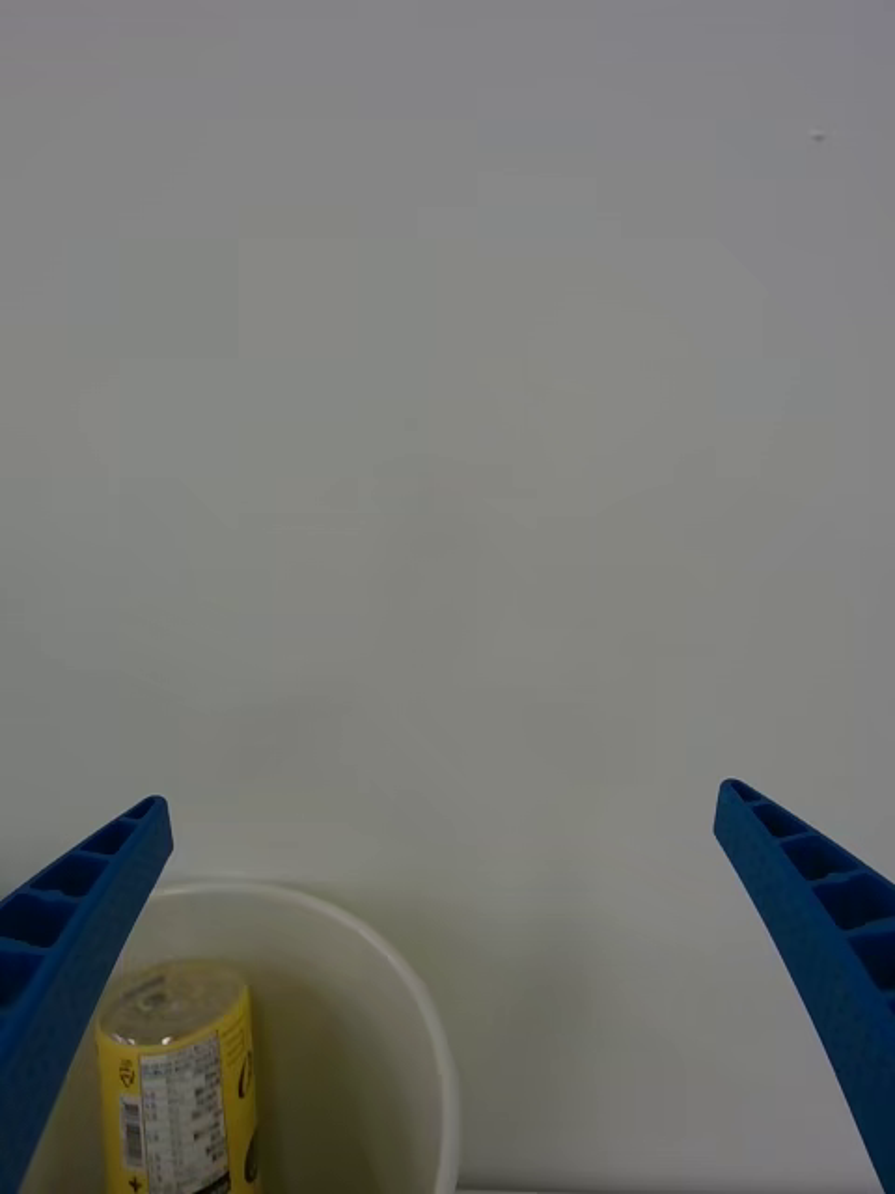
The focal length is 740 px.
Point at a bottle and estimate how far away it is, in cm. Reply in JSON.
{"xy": [176, 1092], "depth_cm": 30.0}
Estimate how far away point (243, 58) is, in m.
0.240
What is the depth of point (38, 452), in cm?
27.9
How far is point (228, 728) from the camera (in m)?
0.316
